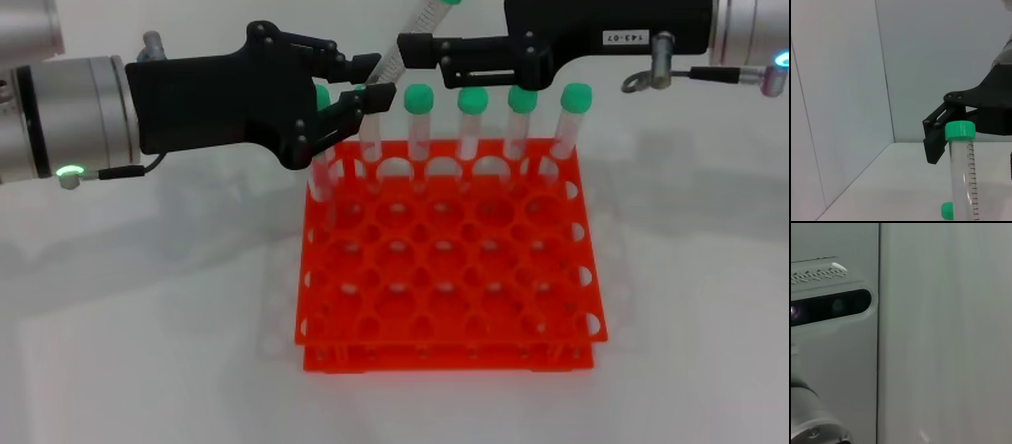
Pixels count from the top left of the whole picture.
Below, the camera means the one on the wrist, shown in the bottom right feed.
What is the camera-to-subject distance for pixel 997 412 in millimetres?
1312

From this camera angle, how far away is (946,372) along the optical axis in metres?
1.602

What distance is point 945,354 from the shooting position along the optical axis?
161.1cm

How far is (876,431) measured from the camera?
2.414m

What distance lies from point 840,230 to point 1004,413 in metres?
1.192

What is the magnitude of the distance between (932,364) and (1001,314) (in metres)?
0.487

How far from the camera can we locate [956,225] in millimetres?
1508

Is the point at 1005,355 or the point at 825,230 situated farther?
the point at 825,230

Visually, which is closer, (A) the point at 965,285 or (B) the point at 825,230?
(A) the point at 965,285

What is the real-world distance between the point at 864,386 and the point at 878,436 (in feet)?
0.740

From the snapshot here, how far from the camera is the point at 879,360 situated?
91.06 inches

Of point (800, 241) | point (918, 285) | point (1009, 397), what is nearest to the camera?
point (1009, 397)

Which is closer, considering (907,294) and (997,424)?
(997,424)

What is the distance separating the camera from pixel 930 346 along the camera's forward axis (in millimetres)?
1722

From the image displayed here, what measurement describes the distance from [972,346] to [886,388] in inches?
33.39

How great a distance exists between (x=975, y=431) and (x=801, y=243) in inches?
44.19

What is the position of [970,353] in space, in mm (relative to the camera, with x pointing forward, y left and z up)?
(1441, -185, -53)

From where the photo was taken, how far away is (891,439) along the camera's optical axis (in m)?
2.199

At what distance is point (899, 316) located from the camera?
2.020 meters

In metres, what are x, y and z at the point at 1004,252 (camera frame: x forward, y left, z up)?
(1.260, -0.242, 0.191)

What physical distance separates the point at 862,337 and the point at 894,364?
0.274 metres

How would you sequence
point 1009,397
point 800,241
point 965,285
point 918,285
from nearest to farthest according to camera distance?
point 1009,397 → point 965,285 → point 918,285 → point 800,241

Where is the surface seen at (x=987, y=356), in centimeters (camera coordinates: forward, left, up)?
(134.6, -21.4, -5.8)
